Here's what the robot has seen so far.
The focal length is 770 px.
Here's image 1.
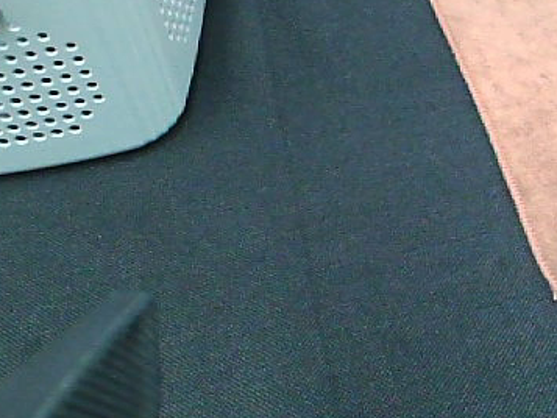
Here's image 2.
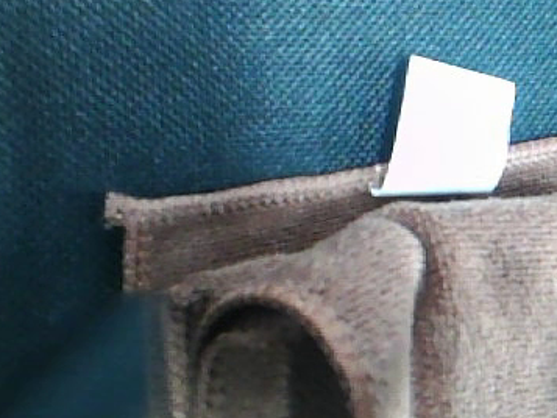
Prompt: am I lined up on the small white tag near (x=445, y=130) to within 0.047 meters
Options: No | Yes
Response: Yes

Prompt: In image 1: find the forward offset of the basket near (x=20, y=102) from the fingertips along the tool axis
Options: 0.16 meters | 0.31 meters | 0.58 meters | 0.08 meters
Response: 0.31 meters

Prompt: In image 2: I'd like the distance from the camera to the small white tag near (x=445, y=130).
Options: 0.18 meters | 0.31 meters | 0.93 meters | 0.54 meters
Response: 0.18 meters

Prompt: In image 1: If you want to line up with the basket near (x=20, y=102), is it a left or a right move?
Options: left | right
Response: left

